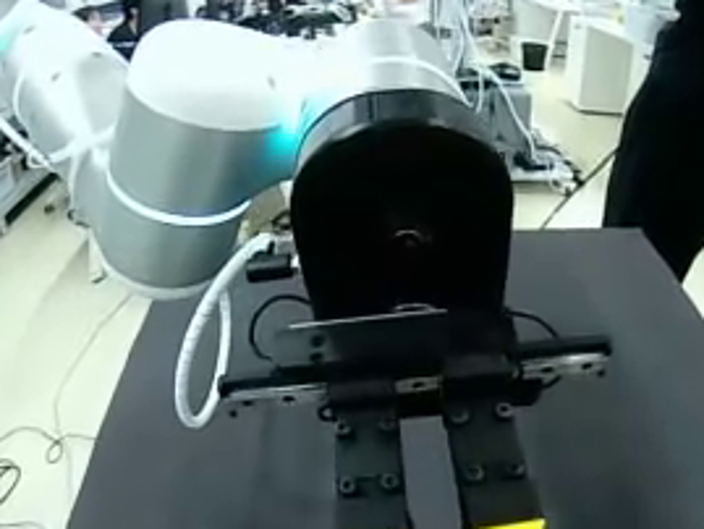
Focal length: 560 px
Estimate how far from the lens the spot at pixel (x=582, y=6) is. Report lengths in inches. 152.3
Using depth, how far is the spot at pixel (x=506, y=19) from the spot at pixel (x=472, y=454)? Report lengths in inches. 227.8
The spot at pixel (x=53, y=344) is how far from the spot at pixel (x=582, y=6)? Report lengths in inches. 166.4
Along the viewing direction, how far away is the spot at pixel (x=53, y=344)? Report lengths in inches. 79.1
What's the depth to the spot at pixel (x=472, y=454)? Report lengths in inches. 5.9
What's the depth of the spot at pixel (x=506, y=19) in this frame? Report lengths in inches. 201.6
